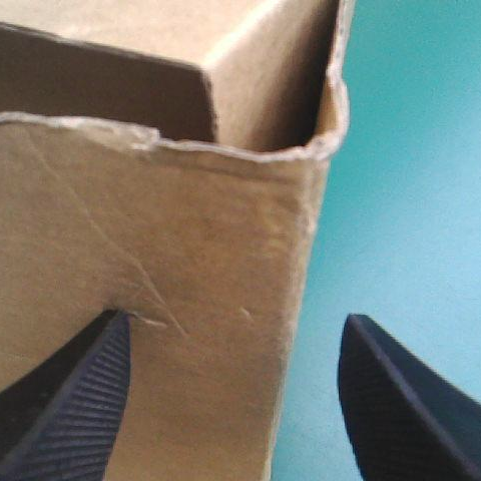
**Question:** TCP to the brown cardboard box seen at (51, 220), side/vertical/depth components?
A. 3.9 cm to the left, 3.5 cm down and 0.5 cm back
B. 3.9 cm to the right, 3.5 cm up and 0.5 cm back
C. 3.9 cm to the left, 3.5 cm up and 0.5 cm back
D. 3.9 cm to the right, 3.5 cm down and 0.5 cm back
**Answer:** C

